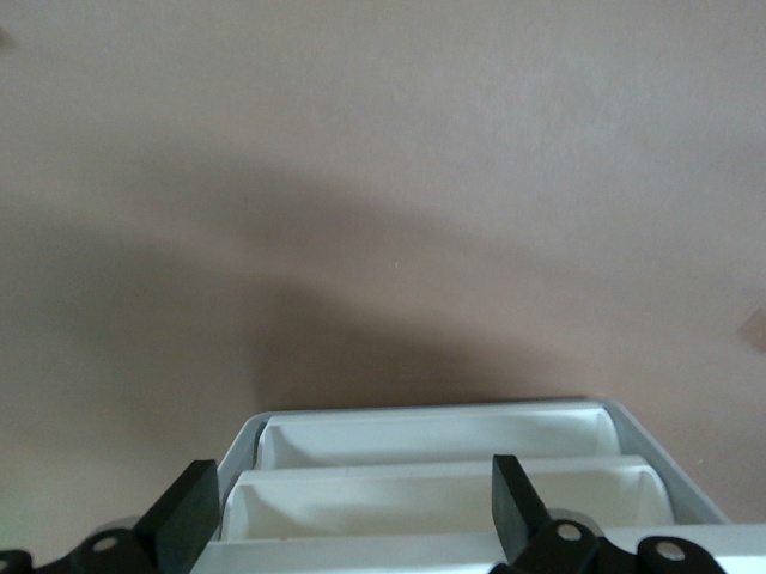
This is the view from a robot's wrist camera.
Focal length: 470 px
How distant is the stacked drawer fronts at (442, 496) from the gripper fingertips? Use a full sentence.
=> From the fingertips, the distance to the stacked drawer fronts at (442, 496) comes to 138 millimeters.
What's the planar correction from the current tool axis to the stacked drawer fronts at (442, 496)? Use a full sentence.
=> To center the stacked drawer fronts at (442, 496) on the tool axis, the gripper moves 44 millimeters right and 72 millimeters down.
